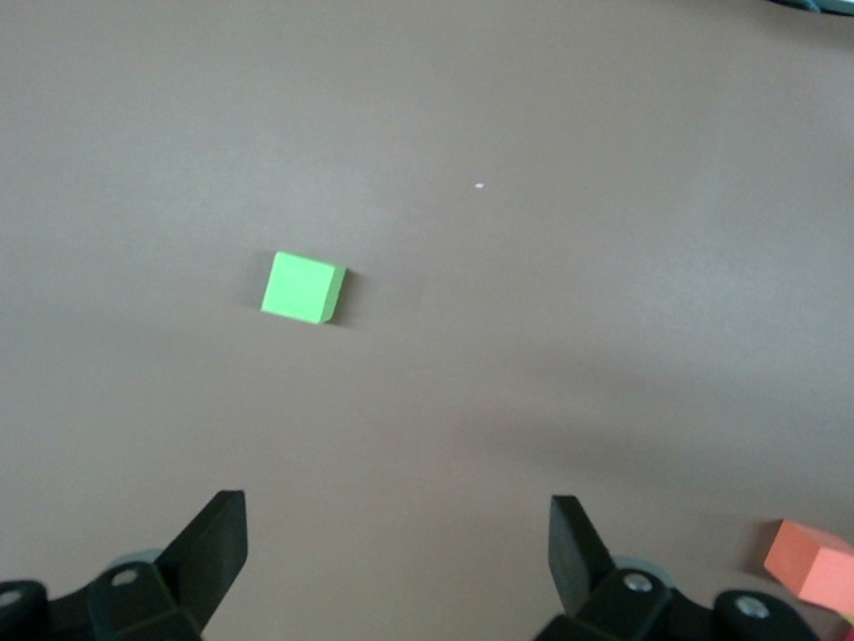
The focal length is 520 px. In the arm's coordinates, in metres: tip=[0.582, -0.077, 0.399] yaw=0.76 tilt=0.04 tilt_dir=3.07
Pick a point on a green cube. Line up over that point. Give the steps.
Green cube: pixel (303, 287)
Spot straight below the gripper: (433, 361)
Gap right in the image ~ -0.123 m
Gap up in the image ~ 0.082 m
Image right, in the arm's axes = (cos(yaw), sin(yaw)) = (cos(0.76), sin(0.76)) = (0.725, 0.689)
Image up, in the arm's axes = (-sin(yaw), cos(yaw)) = (-0.689, 0.725)
Move = gap right * image right + gap up * image up = -0.123 * (0.725, 0.689) + 0.082 * (-0.689, 0.725) = (-0.146, -0.025) m
Goal = tip + move = (0.582, -0.077) + (-0.146, -0.025) = (0.436, -0.102) m
Length of the move = sqrt((-0.146)**2 + (-0.025)**2) = 0.148 m
Lined up already (within 0.02 m)? 0.148 >= 0.02, so no
